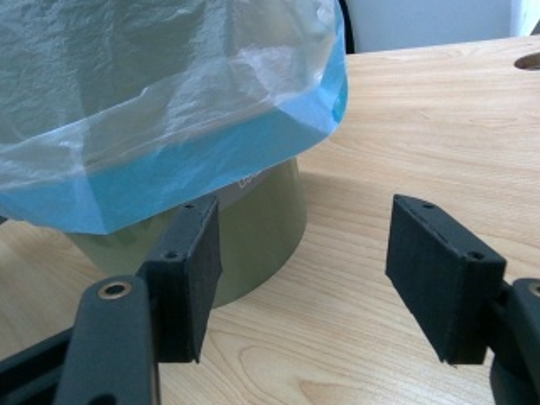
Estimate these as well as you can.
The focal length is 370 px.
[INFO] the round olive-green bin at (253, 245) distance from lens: 23.4 centimetres
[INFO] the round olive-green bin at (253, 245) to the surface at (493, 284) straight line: 17.1 centimetres
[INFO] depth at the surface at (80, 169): 16.0 centimetres
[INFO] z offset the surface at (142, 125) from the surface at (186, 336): 8.3 centimetres
